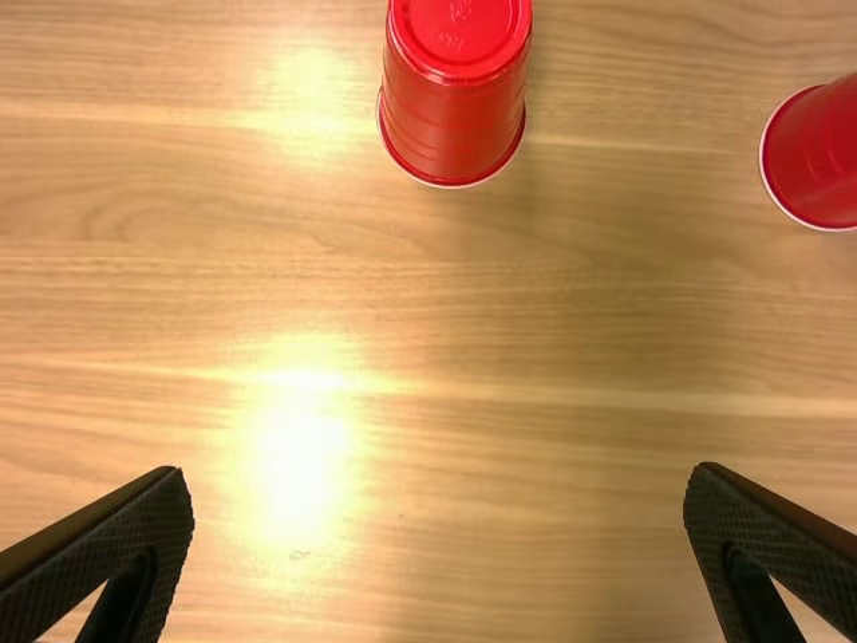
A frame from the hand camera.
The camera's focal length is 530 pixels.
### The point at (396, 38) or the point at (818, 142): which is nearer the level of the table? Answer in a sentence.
The point at (818, 142) is lower.

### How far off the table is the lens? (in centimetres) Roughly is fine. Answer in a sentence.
It's 33 centimeters up.

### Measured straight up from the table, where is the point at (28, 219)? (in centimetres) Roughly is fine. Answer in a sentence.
Its height is 0 centimeters.

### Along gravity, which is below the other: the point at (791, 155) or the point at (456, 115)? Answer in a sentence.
It's the point at (791, 155).

